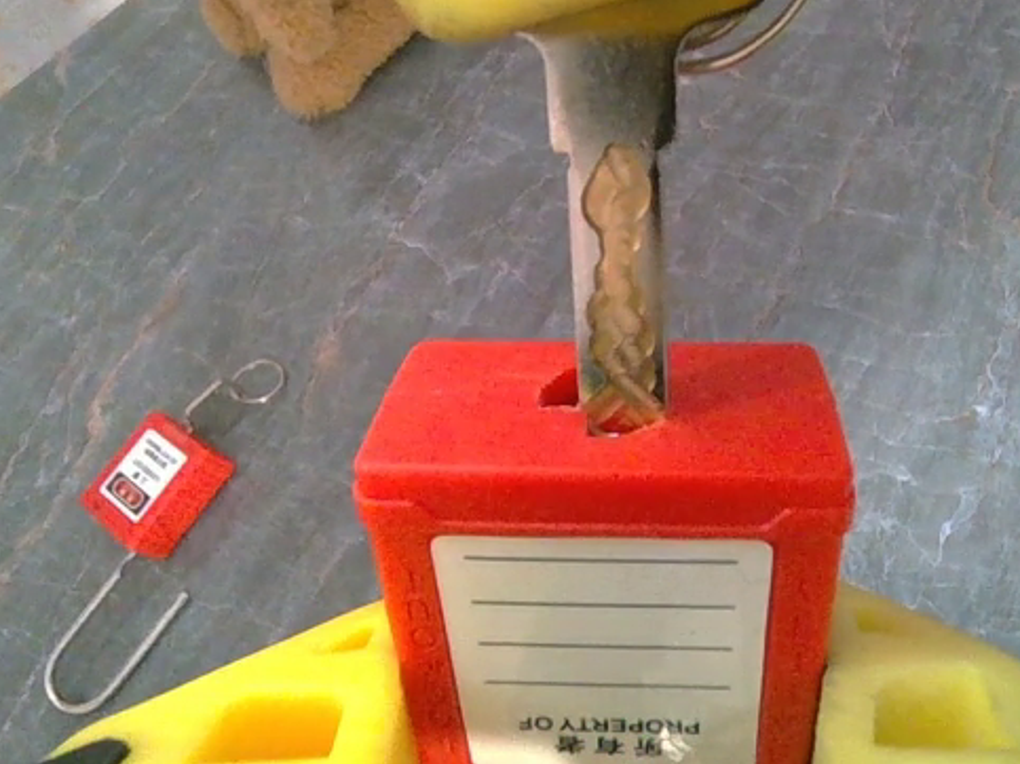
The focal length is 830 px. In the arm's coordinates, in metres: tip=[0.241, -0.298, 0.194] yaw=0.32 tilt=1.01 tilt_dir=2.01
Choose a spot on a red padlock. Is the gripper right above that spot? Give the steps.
Red padlock: at (605, 562)
Going straight down, the gripper lands at: (621, 638)
Gap right in the image ≈ 0.006 m
Gap up in the image ≈ -0.001 m
Image right, in the arm's axes = (cos(yaw), sin(yaw)) = (cos(0.32), sin(0.32)) = (0.949, 0.315)
Image up, in the arm's axes = (-sin(yaw), cos(yaw)) = (-0.315, 0.949)
Move = gap right * image right + gap up * image up = 0.006 * (0.949, 0.315) + (-0.001) * (-0.315, 0.949) = (0.006, 0.001) m
Goal = tip + move = (0.241, -0.298) + (0.006, 0.001) = (0.247, -0.297) m
Length of the move = sqrt(0.006^2 + 0.001^2) = 0.006 m
Lined up (within 0.02 m)? 0.006 < 0.02, so yes
